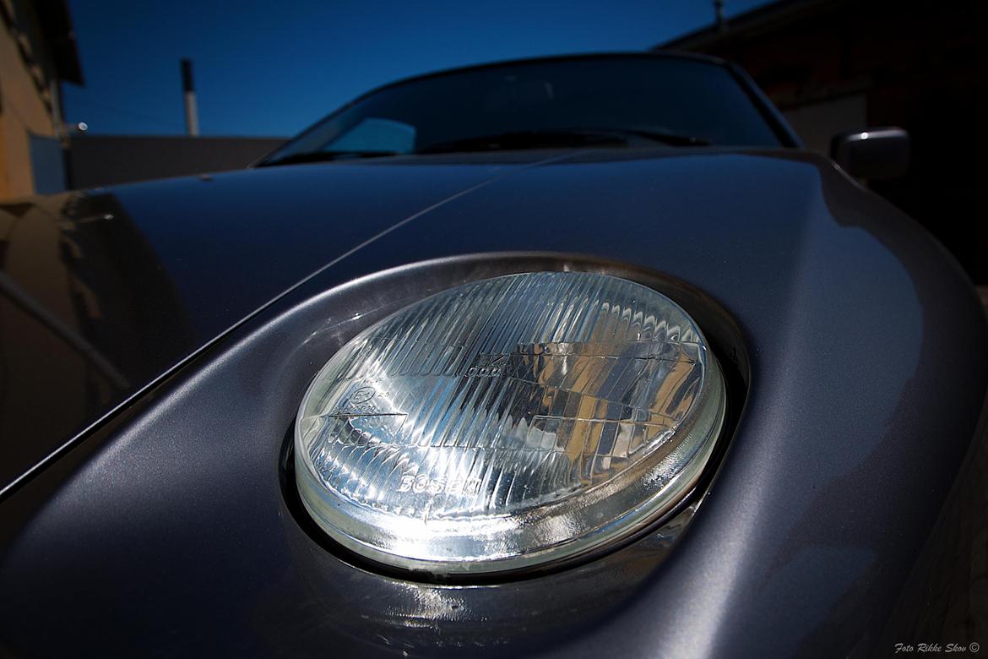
Longest side of the side mirror near [872, 152] — how long? -> about 0.6 ft
What's the distance to the side mirror near [872, 152] from the camera position? -> about 6.4 ft
Estimate the distance that separates the windshield glass near [542, 111] and the side mirror near [872, 152]. -> about 2.6 ft
